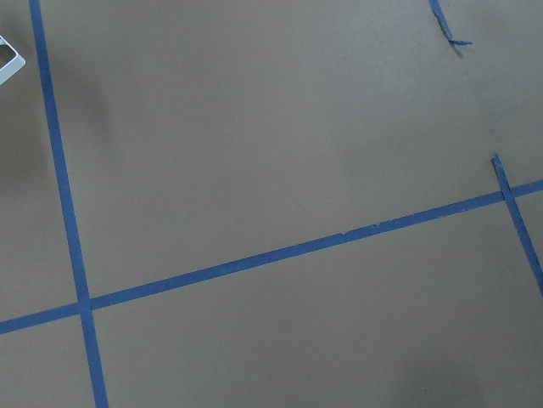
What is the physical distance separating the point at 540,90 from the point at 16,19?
0.532 meters

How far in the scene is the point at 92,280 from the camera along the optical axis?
1.126ft

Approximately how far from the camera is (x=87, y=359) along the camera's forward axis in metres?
0.330

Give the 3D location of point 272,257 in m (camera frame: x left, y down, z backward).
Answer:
(-0.001, 0.046, -0.356)

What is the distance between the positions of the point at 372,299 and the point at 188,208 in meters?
0.185

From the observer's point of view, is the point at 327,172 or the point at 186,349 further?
the point at 327,172

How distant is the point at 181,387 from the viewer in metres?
0.331

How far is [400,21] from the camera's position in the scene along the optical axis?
41.1 centimetres

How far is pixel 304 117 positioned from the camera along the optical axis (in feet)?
1.259

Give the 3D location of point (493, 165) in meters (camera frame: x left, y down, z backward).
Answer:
(-0.216, -0.040, -0.385)

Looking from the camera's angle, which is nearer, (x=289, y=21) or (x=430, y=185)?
(x=430, y=185)

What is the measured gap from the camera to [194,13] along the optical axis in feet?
1.310

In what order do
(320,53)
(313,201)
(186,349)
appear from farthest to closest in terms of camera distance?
(320,53) > (313,201) > (186,349)

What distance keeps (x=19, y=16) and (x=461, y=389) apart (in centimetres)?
54.2

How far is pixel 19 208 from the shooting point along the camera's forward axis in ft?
1.153

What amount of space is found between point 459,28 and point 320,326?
13.27 inches

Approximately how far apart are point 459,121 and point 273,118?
0.185 metres

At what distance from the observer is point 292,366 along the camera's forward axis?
339 millimetres

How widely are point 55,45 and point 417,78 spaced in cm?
35.9

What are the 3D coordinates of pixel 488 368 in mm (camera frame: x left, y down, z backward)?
(-191, 143, -347)

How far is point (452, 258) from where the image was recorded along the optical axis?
0.365 m

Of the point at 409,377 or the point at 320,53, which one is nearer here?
the point at 409,377

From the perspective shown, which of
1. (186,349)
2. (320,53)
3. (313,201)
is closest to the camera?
(186,349)
